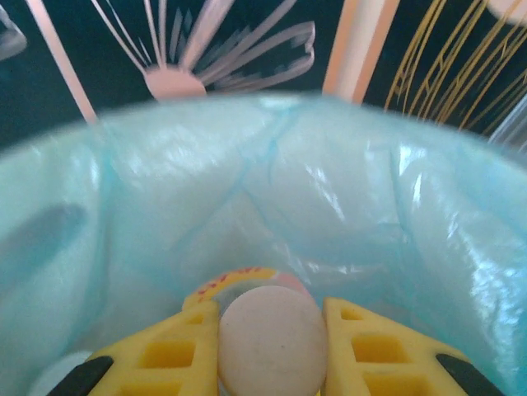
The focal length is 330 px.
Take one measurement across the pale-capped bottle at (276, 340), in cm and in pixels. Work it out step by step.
Actual size ≈ 2.3 cm
Opposite edges: (219, 340), (326, 340)
Size in pixels = 326 - 219 = 107 px
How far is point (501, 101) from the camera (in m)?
0.35
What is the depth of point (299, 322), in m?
0.07
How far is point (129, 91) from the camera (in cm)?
21.7
